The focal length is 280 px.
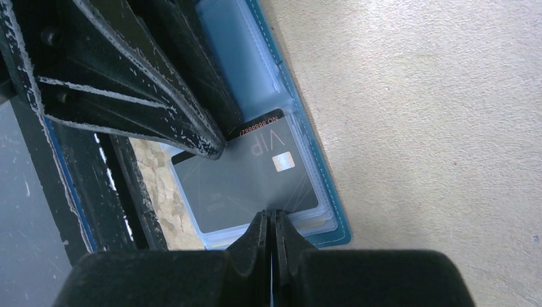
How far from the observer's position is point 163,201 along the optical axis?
8.38 inches

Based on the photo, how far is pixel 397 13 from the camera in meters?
0.12

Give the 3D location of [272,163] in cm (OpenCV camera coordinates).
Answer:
(-0.2, 0.4, 15.0)

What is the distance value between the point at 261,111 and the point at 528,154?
0.12 meters

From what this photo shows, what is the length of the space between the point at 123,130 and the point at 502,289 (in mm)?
187

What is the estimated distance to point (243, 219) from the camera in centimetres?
16.2

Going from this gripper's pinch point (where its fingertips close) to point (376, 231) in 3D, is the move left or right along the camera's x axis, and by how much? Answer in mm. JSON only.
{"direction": "right", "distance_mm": 54}

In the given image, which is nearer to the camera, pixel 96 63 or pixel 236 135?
pixel 96 63

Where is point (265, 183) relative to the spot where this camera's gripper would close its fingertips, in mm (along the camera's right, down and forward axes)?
(-3, -21, 7)

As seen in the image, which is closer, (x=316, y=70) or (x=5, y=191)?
(x=316, y=70)

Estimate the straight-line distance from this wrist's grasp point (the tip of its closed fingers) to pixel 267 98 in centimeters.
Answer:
6.7

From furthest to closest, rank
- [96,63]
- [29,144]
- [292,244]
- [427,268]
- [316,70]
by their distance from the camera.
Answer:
[29,144] > [316,70] > [96,63] > [292,244] > [427,268]

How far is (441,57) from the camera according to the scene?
0.375 feet

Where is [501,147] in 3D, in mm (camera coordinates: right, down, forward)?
(92, -4, 111)

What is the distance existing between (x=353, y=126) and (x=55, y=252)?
0.34 meters

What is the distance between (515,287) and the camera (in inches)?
4.68

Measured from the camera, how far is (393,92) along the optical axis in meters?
0.12

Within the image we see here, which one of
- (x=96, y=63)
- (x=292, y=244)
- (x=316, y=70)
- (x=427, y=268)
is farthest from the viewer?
(x=316, y=70)

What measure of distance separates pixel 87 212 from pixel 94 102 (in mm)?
172

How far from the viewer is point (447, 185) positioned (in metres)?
0.12

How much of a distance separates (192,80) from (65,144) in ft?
0.61

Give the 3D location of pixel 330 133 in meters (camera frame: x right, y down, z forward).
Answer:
(0.028, -0.012, 0.142)

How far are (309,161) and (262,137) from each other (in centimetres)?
2.8

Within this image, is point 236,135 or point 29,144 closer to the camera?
point 236,135

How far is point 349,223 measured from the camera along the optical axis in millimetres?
148

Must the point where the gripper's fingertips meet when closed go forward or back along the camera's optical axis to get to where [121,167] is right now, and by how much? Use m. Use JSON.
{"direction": "forward", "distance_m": 0.083}

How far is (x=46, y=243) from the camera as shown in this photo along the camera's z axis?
30.3cm
